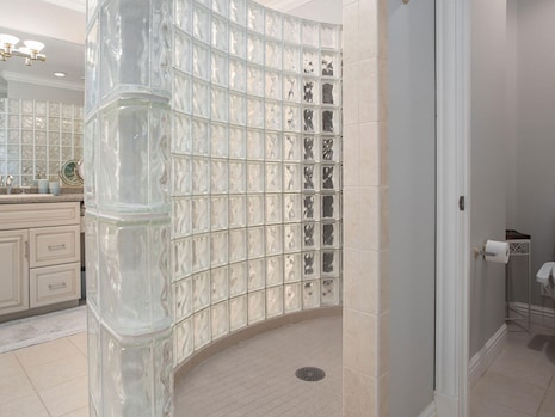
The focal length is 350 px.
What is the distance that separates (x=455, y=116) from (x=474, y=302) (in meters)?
1.00

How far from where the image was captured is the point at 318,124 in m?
2.62

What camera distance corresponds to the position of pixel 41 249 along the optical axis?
2737 mm

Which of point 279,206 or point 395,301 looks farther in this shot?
point 279,206

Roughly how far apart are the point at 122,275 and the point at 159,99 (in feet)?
0.87

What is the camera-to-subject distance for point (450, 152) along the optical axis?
137 centimetres

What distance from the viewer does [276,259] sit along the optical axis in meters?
2.50

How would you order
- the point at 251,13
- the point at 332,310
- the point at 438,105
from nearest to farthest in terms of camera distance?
1. the point at 438,105
2. the point at 251,13
3. the point at 332,310

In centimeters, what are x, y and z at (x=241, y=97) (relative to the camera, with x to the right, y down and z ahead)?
(-22, -70, 218)

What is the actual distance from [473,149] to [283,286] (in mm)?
1512

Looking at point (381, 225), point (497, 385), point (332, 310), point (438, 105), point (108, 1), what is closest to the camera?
point (108, 1)

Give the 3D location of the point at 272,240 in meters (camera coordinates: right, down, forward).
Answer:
(-0.03, 0.22, 2.48)

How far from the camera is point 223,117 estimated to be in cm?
207

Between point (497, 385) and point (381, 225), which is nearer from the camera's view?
point (381, 225)

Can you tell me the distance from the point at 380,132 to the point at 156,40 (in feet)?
2.44

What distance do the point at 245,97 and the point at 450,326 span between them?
167cm

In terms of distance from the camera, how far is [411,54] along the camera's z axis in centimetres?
124

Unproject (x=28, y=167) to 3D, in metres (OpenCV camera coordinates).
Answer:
(-2.36, -0.39, 3.37)

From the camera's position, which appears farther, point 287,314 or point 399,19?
point 287,314

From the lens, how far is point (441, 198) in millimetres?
1398

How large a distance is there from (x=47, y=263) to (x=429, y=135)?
284cm

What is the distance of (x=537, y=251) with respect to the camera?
2.52 m

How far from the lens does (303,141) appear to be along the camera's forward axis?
2588 millimetres
